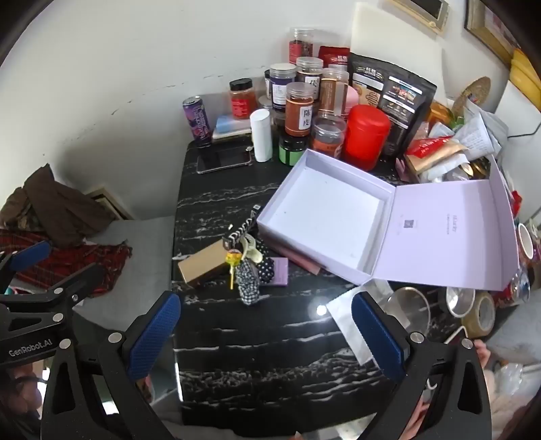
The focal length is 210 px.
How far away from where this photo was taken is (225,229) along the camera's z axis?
1.397 feet

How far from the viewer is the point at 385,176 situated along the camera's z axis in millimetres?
474

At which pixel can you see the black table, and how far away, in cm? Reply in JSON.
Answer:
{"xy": [257, 355], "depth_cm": 30.8}

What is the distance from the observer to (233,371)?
0.966 ft

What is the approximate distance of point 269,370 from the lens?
0.963 feet

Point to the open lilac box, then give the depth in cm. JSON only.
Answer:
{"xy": [324, 210], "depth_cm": 42.9}

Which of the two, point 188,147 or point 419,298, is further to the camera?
point 188,147

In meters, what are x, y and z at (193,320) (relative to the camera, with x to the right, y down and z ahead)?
(-0.134, 0.164, 0.341)

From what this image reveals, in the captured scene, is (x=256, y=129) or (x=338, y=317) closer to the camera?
(x=338, y=317)

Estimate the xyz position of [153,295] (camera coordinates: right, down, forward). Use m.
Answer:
(-0.407, 0.232, 0.643)

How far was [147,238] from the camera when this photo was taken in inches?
29.64

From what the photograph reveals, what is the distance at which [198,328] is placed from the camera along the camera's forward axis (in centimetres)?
33.3

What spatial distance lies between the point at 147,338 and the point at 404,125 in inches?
22.69

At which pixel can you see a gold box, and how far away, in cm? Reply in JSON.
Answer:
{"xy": [203, 264], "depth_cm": 35.0}

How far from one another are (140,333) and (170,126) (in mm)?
643

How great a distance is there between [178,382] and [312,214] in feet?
1.407

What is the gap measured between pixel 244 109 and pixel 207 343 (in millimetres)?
538

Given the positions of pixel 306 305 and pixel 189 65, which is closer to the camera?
pixel 306 305

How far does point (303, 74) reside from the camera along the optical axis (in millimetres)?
348

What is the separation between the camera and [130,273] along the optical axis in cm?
68.1
